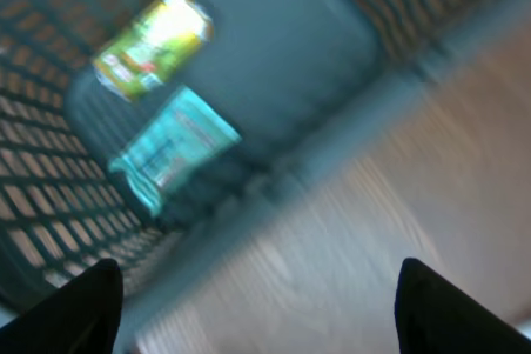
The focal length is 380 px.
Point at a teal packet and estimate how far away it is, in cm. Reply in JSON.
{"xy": [187, 135], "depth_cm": 44.2}
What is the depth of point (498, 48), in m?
0.504
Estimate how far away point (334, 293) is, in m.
0.451
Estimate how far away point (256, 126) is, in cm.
45.0
